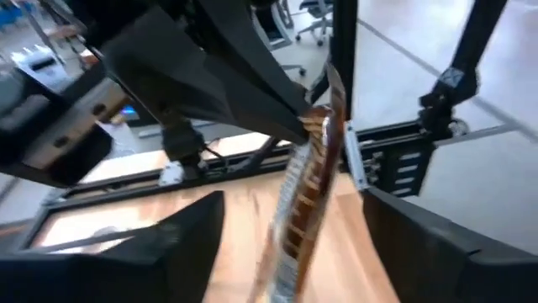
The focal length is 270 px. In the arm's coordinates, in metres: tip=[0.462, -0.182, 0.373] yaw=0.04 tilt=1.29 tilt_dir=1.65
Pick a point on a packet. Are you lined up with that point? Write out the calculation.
Packet: pixel (303, 194)
Going straight down, the gripper lands at: (295, 201)
Gap right in the picture ≈ 0.003 m
Gap up in the picture ≈ -0.005 m, ignoring height (the point only appears above the landing spot because of the viewpoint)
Picture right, in the arm's axes = (cos(yaw), sin(yaw)) = (cos(0.04), sin(0.04)) = (0.999, 0.040)
Picture up, in the arm's axes = (-sin(yaw), cos(yaw)) = (-0.040, 0.999)
Move = gap right × picture right + gap up × picture up = 0.003 × (0.999, 0.040) + (-0.005) × (-0.040, 0.999) = (0.003, -0.005) m
Goal = tip + move = (0.462, -0.182) + (0.003, -0.005) = (0.465, -0.187) m
Length of the move = √(0.003² + (-0.005)²) = 0.006 m
Lined up (within 0.02 m)? 0.006 < 0.02, so yes
